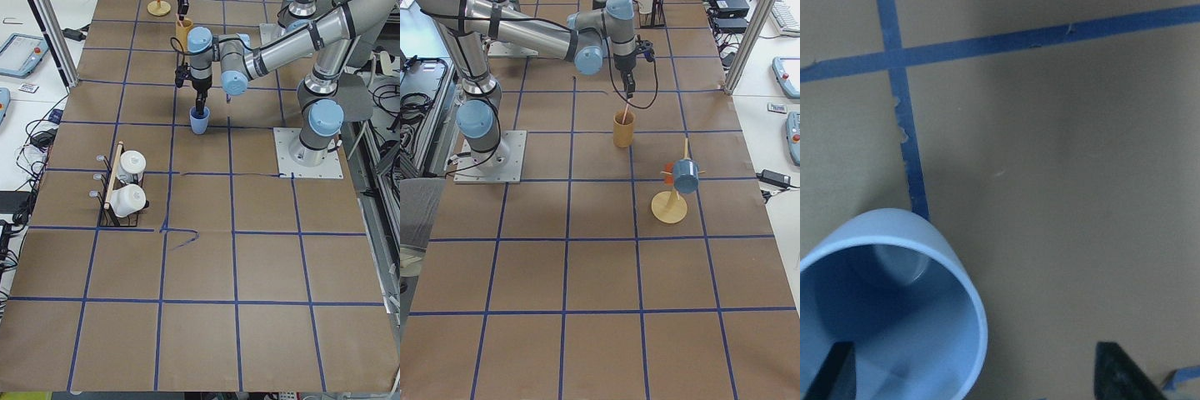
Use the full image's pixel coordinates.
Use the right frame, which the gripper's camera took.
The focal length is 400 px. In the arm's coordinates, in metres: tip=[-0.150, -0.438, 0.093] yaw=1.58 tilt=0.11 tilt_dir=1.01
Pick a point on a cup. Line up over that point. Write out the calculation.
Cup: at (889, 289)
Going straight down, the gripper lands at: (972, 352)
Error right in the image ≈ -0.037 m
Error up in the image ≈ -0.006 m (measured parallel to the ground, though from here the point appears above the landing spot)
Image right, in the arm's axes = (cos(yaw), sin(yaw)) = (cos(1.58), sin(1.58)) = (-0.009, 1.000)
Image up, in the arm's axes = (-sin(yaw), cos(yaw)) = (-1.000, -0.009)
Move = error right · image right + error up · image up = -0.037 · (-0.009, 1.000) + (-0.006) · (-1.000, -0.009) = (0.006, -0.037) m
Target = tip + move = (-0.150, -0.438) + (0.006, -0.037) = (-0.144, -0.475) m
Length of the move = √(0.006² + (-0.037)²) = 0.037 m
Lined up before the move (within 0.02 m)? 0.037 ≥ 0.02, so no
